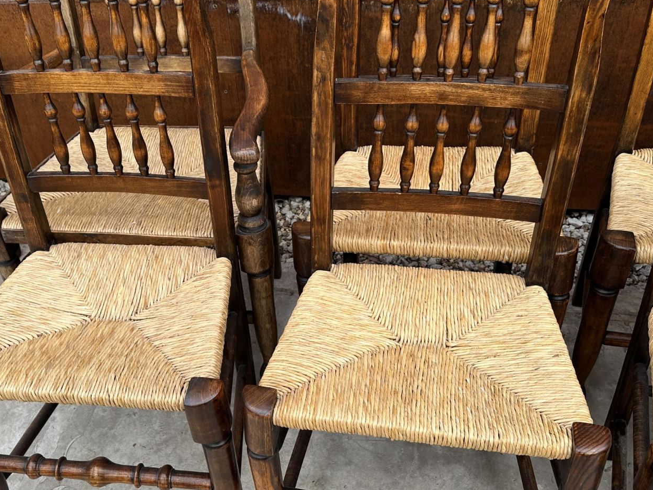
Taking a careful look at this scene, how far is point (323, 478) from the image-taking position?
5.34 ft

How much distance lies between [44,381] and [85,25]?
0.69m

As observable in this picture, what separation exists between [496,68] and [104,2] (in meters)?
1.36

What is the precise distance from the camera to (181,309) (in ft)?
4.32

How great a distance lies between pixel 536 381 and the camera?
1.15 meters

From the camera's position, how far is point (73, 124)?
8.13 ft

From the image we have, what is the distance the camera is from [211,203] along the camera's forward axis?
1379 mm

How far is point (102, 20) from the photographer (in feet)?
7.13

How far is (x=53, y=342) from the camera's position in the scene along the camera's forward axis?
49.0 inches

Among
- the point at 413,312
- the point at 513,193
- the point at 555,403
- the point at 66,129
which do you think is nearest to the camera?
the point at 555,403

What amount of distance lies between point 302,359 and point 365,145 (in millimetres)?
1224

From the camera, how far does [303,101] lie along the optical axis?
229 centimetres

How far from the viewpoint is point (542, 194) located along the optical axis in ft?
4.43

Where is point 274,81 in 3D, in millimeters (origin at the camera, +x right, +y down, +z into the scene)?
(-187, -579, 2250)

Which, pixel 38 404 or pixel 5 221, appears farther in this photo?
pixel 38 404

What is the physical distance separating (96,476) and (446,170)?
1.12 m

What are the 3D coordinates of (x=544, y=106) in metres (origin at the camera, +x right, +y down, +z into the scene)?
(0.40, -0.26, 1.21)

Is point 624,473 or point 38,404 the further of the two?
point 38,404

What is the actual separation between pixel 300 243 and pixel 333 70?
1.45ft

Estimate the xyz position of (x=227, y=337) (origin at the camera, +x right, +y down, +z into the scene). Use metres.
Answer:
(-0.24, 0.22, 1.48)

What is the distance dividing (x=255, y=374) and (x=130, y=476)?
55cm

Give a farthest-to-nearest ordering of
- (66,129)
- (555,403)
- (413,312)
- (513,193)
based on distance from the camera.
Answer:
1. (66,129)
2. (513,193)
3. (413,312)
4. (555,403)

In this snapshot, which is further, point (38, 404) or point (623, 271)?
point (38, 404)
